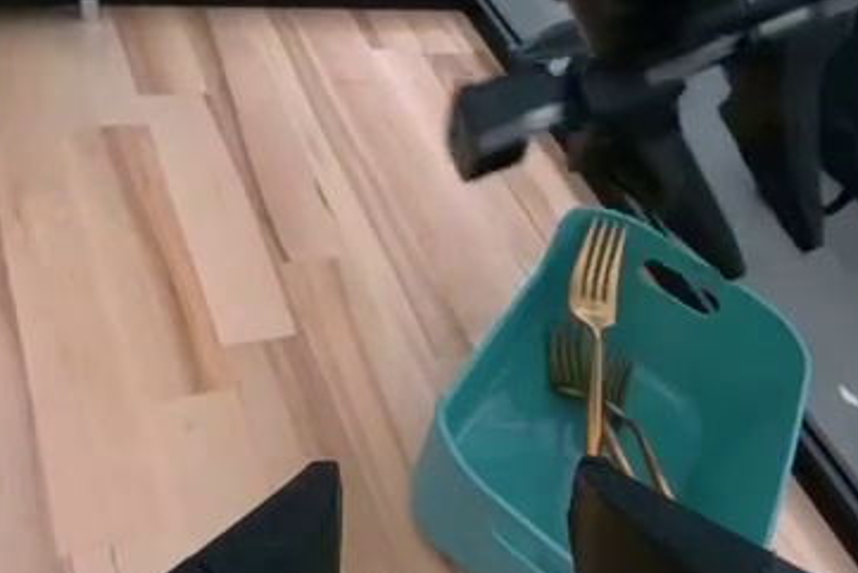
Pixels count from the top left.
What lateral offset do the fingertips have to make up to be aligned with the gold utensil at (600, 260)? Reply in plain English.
10.2 centimeters right, roughly.

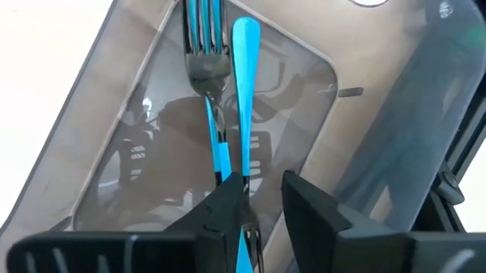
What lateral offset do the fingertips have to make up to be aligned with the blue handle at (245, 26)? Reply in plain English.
0.8 centimeters left, roughly.

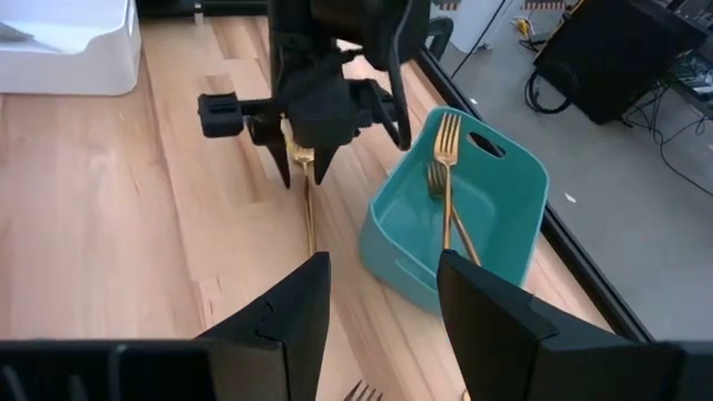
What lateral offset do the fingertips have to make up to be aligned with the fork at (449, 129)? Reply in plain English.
9.7 centimeters right, roughly.

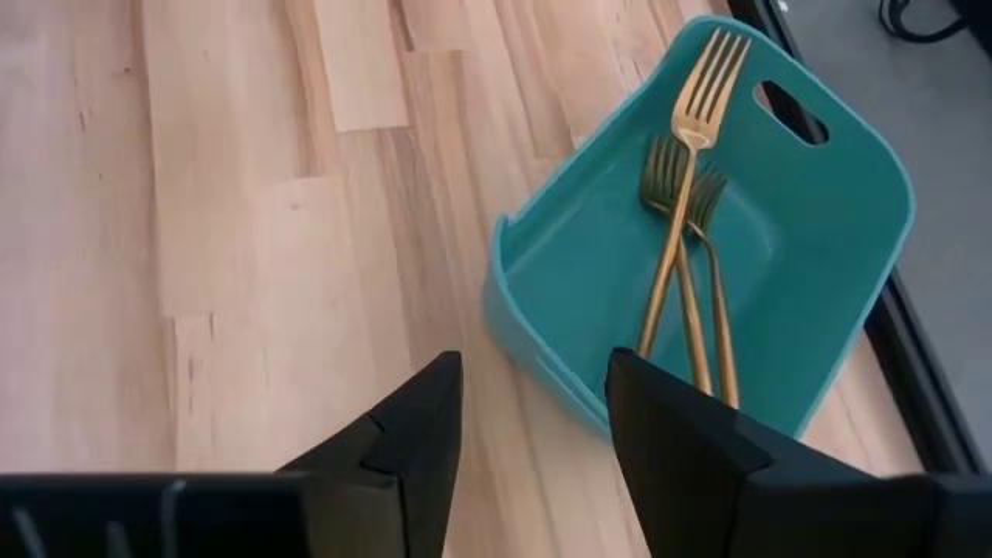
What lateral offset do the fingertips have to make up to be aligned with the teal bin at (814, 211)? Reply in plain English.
17.2 centimeters right, roughly.

